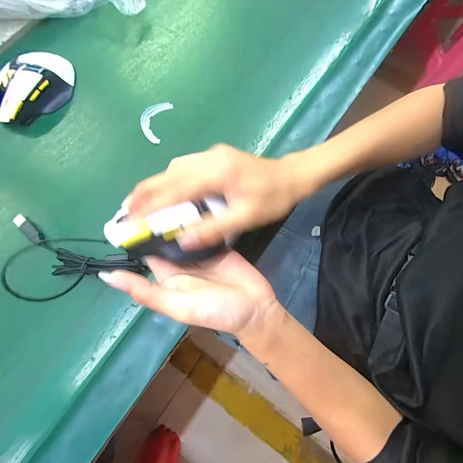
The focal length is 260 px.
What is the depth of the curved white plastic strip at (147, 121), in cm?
35.2
